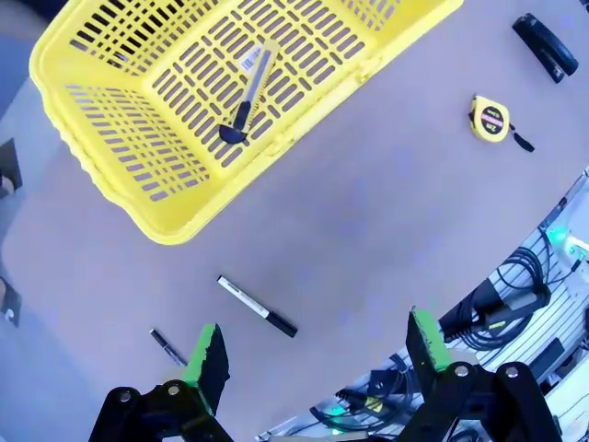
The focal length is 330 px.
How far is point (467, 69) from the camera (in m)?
0.39
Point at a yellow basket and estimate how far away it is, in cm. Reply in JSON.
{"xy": [140, 78], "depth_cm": 39.0}
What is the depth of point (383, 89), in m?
0.40
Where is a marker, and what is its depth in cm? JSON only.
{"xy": [271, 317], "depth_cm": 46.2}
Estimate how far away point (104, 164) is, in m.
0.25
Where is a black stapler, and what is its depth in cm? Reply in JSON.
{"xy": [548, 50], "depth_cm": 34.2}
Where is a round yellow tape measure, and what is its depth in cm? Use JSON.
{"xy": [491, 124], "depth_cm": 38.6}
